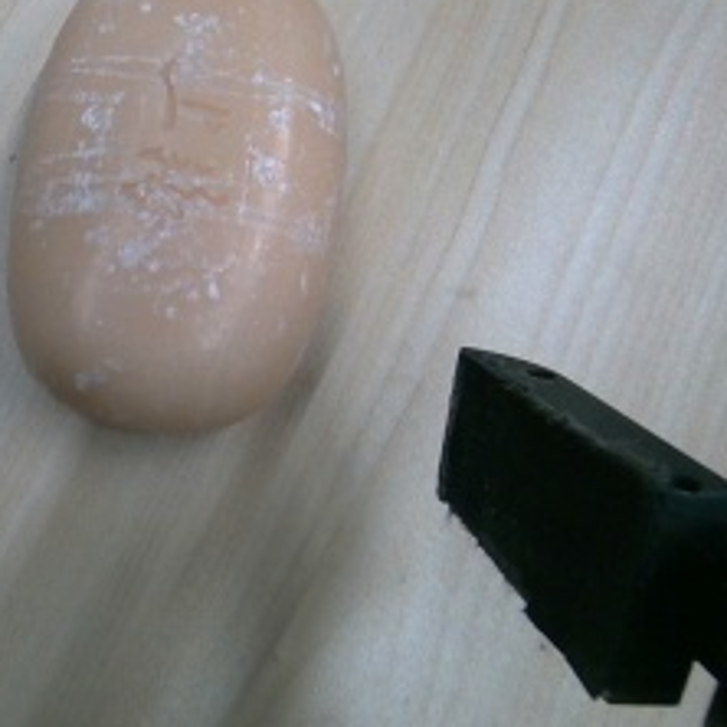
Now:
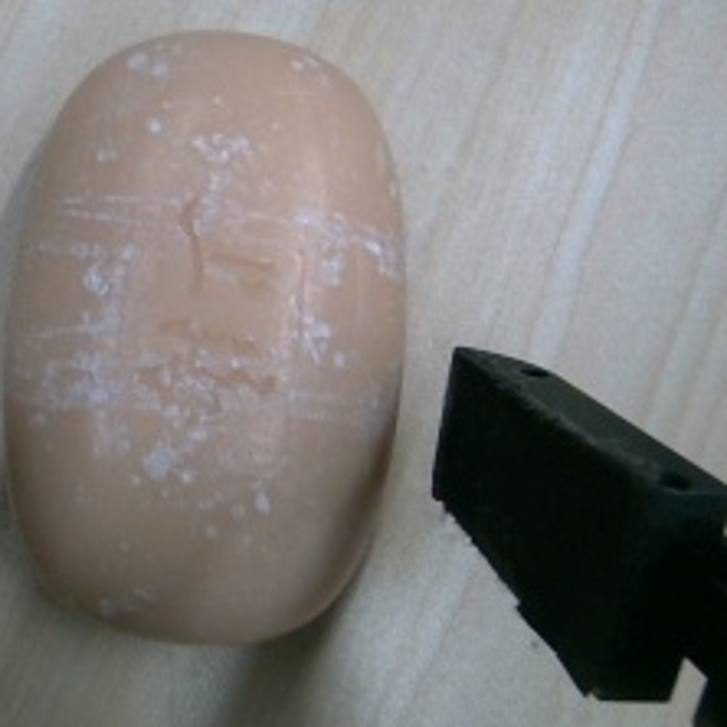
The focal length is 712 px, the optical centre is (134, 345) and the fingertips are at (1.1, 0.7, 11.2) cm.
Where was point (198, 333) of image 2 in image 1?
[169, 158]
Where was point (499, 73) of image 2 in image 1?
[439, 16]
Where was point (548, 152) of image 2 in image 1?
[476, 83]
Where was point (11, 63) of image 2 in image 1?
out of view
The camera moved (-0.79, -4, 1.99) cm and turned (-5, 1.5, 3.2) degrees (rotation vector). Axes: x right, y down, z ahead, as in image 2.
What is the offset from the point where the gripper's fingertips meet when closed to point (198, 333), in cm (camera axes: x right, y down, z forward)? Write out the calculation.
Same point in image 1: (169, 158)
Lens distortion: small
Without the rotation = (169, 158) rotated by (5, -1.5, -3.2) degrees = (139, 89)
Disparity in y = 89 − 333 = -244 px
Pixels from centre = 89 − 345 = -256 px
Depth = (focal length × move down − pixels from centre × move ahead) ÷ disparity = (712 × (-4) − (-256) × 1.99) ÷ (-244) = (-2848 − (-509.44)) ÷ (-244) = -2338.56 ÷ (-244) = 9.6 cm
Right of the camera = (x − centre x) × depth ÷ focal length = (198 − 134) × 9.6 ÷ 712 = 0.9 cm
Down from the camera = (y − centre y) × depth ÷ focal length = (333 − 345) × 9.6 ÷ 712 = -0.2 cm
Offset = (right, down, depth) − fingertips = (0.9, -0.2, 9.6) − (1.1, 0.7, 11.2) = (-0.2, -0.9, -1.6) cm
Between the fingers? maybe
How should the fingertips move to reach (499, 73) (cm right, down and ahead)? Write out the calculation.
Same point in image 1: (439, 16)
Lens distortion: small
Without the rotation = (439, 16) rotated by (5, -1.5, -3.2) degrees = (410, -76)
Disparity in y = -76 − 73 = -149 px
Pixels from centre = -76 − 345 = -421 px
Depth = (focal length × move down − pixels from centre × move ahead) ÷ disparity = (712 × (-4) − (-421) × 1.99) ÷ (-149) = (-2848 − (-837.79)) ÷ (-149) = -2010.21 ÷ (-149) = 13.5 cm
Right of the camera = (x − centre x) × depth ÷ focal length = (499 − 134) × 13.5 ÷ 712 = 6.9 cm
Down from the camera = (y − centre y) × depth ÷ focal length = (73 − 345) × 13.5 ÷ 712 = -5.2 cm
Offset = (right, down, depth) − fingertips = (6.9, -5.2, 13.5) − (1.1, 0.7, 11.2) = (5.8, -5.9, 2.3) cm
Between the fingers? no
